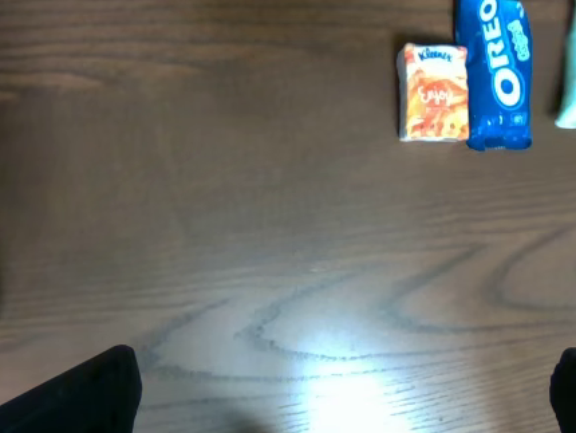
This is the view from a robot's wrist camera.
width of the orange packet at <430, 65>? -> 0.056 m.
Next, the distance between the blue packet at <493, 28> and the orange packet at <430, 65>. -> 0.058 m.
